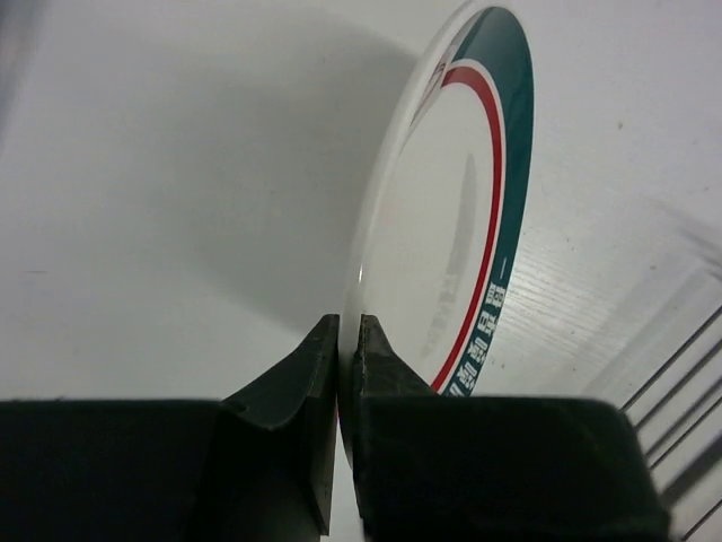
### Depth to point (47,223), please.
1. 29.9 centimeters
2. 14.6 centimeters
1

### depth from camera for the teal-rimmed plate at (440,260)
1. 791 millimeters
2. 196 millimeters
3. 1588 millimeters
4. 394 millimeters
2

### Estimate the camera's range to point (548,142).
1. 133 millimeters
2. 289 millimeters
2

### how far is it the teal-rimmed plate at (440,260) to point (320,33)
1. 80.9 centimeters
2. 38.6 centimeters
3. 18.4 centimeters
3

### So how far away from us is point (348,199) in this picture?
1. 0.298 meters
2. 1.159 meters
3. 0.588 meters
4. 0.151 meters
1

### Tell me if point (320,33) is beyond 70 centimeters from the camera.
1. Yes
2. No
2

